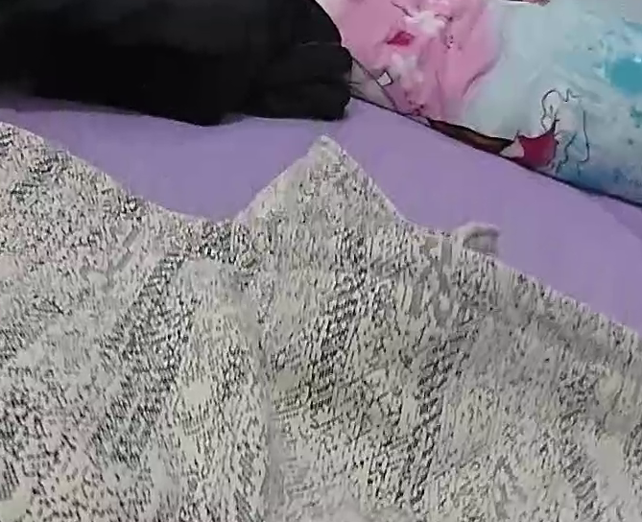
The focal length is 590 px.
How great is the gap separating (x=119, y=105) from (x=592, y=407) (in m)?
0.44

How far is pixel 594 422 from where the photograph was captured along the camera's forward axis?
0.28 meters

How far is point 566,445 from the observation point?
268 mm

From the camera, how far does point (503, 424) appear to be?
26.3cm

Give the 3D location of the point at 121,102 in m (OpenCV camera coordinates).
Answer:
(-0.170, -0.150, 0.501)

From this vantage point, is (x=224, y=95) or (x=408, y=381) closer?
(x=408, y=381)

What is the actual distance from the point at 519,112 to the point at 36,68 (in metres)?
0.53

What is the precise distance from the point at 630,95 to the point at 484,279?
54.6cm

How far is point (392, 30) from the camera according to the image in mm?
684

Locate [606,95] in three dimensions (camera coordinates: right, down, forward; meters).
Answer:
(0.355, -0.224, 0.659)

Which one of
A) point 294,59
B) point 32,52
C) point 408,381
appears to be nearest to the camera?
point 408,381

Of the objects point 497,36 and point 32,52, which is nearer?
point 32,52

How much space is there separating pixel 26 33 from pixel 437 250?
40.0 centimetres

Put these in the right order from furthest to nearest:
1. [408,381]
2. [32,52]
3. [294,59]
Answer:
[294,59] → [32,52] → [408,381]

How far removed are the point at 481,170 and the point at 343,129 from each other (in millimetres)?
158

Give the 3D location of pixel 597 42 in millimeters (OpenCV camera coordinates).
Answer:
(370, -309, 691)

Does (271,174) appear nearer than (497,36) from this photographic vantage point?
Yes

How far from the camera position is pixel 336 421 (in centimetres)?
24.2

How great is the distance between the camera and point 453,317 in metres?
0.27

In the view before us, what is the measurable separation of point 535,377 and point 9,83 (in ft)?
1.62

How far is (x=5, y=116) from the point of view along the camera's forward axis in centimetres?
45.8

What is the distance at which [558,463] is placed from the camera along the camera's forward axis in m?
0.26

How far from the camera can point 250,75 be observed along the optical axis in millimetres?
543
